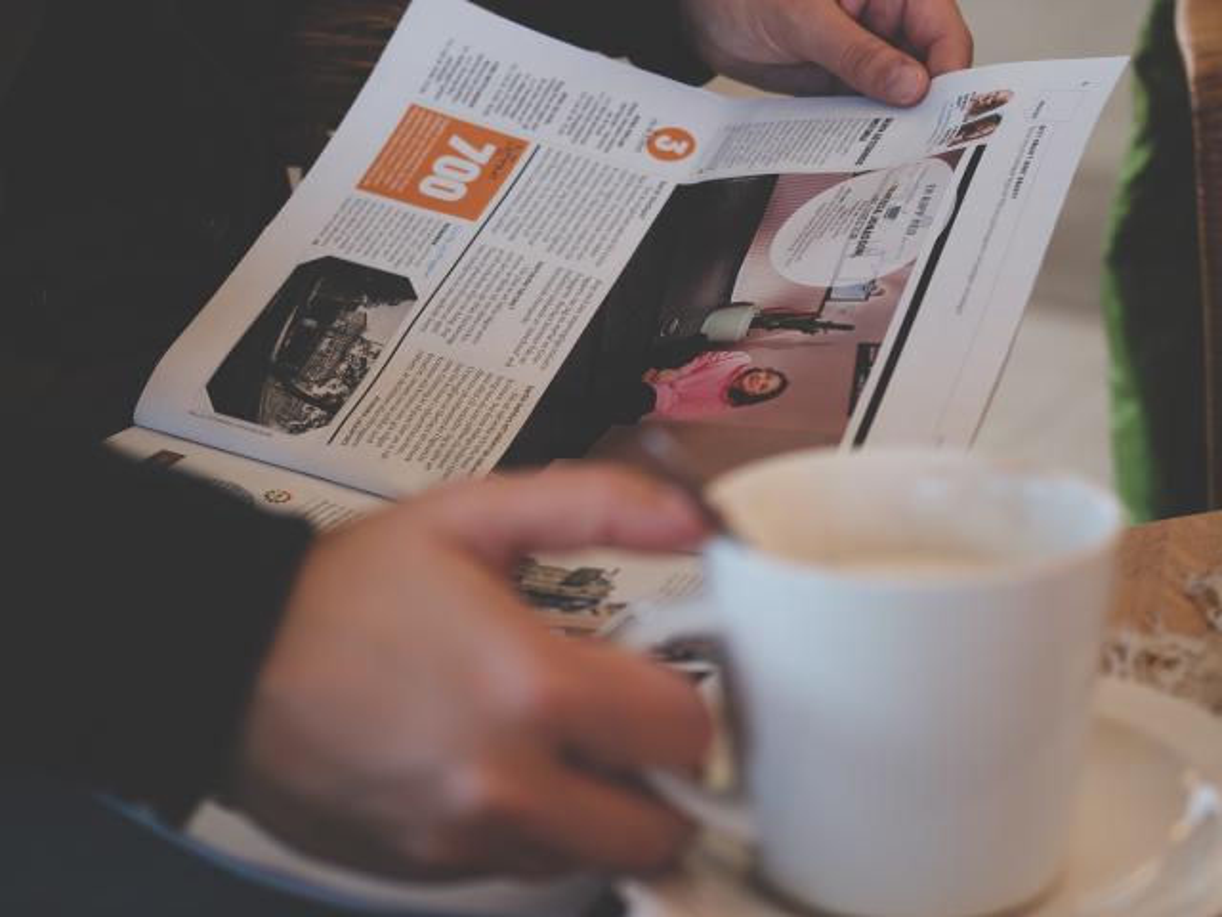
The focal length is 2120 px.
how long the mug rim is? Give it in millimetres. Format: JSON Answer: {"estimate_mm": 81}
Measure the width of the mug handle from the image. Give it in millimetres. Format: JSON Answer: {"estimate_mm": 26}
Measure the mug handle @ <669, 782> to the mug rim @ <949, 579>, straight line. Give it in millimetres. Format: JSON Answer: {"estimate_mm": 85}
